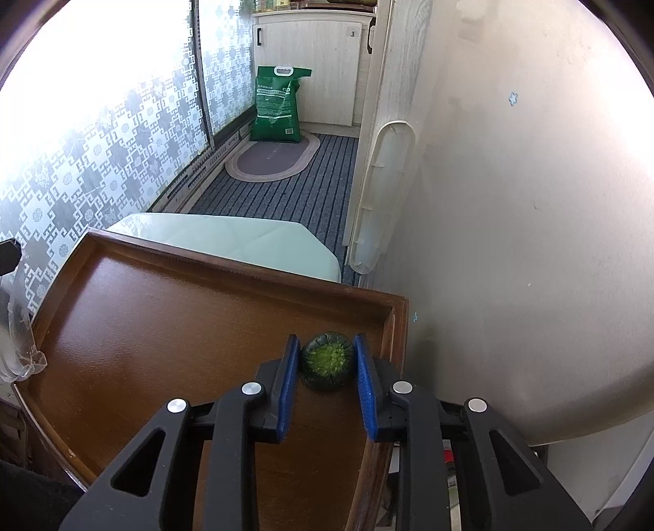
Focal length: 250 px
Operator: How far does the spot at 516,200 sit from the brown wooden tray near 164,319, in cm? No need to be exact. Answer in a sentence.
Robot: The direct distance between the brown wooden tray near 164,319 and the spot at 516,200 works out to 19 cm.
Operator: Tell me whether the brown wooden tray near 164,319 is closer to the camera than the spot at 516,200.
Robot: No.
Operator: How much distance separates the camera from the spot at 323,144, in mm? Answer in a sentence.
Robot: The distance from the camera to the spot at 323,144 is 1147 mm.
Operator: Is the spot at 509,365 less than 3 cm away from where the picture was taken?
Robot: No.
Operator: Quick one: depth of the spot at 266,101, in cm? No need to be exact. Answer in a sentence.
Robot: Measured from the camera, the spot at 266,101 is 100 cm away.
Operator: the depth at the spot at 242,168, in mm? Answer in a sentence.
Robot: Along the camera's viewing axis, the spot at 242,168 is 985 mm out.
